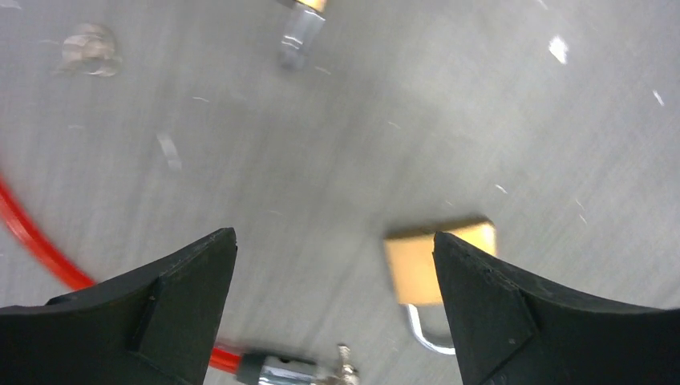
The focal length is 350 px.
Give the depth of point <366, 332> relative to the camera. approximately 26.1 cm
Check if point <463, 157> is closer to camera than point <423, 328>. yes
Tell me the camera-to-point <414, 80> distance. approximately 20.2 cm
